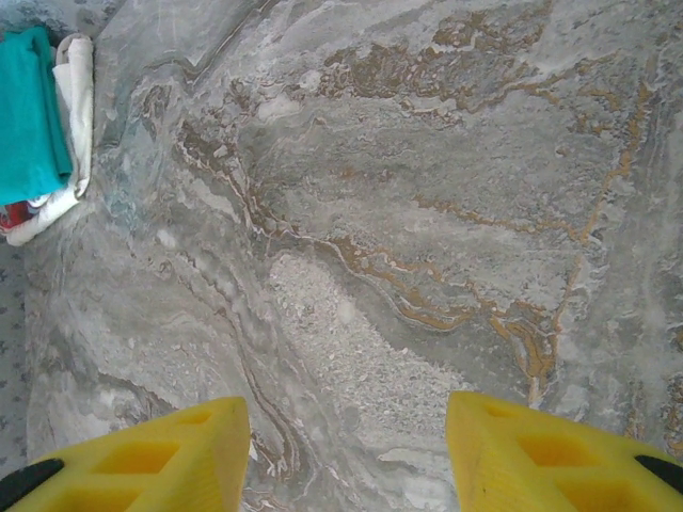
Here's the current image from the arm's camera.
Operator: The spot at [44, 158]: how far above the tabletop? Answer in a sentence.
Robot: It's 1.6 inches up.
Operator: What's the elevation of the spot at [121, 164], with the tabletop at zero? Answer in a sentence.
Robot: Its height is 0.0 inches.
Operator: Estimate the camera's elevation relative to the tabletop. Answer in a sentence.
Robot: The camera is at 6.8 inches.
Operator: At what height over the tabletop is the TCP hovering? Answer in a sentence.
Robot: The drop is 3.9 inches.
